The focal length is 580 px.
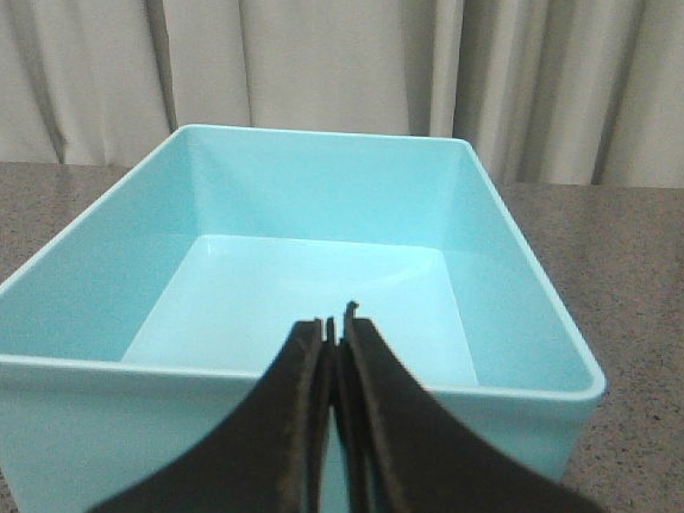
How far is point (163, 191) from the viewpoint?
42.5 cm

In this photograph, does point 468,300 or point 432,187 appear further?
point 432,187

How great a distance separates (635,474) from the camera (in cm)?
30.8

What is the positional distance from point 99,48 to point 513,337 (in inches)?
20.75

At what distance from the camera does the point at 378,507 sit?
72mm

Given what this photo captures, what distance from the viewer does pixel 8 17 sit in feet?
1.963

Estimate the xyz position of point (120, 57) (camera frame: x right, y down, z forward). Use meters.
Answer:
(-0.235, -0.211, 0.608)

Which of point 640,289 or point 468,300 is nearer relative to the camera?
point 468,300

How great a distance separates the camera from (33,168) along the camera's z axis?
654mm

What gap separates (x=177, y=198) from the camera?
0.457 meters

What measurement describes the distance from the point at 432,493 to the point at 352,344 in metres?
0.047

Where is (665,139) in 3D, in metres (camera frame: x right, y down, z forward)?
(0.377, -0.136, 0.686)

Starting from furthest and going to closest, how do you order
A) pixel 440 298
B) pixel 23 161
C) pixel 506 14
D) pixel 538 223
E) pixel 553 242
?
pixel 23 161 → pixel 506 14 → pixel 538 223 → pixel 553 242 → pixel 440 298

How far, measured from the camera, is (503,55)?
0.642 meters

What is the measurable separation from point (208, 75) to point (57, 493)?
476mm

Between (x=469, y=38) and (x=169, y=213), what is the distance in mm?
405

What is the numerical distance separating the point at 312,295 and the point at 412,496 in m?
0.377

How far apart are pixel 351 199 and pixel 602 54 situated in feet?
1.153

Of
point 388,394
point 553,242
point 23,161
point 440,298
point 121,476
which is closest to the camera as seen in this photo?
point 388,394

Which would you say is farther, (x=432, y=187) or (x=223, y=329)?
(x=432, y=187)

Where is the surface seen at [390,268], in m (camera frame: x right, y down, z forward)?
(0.040, 0.010, 0.479)

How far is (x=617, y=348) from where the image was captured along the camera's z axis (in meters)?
0.403

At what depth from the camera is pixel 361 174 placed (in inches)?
19.08
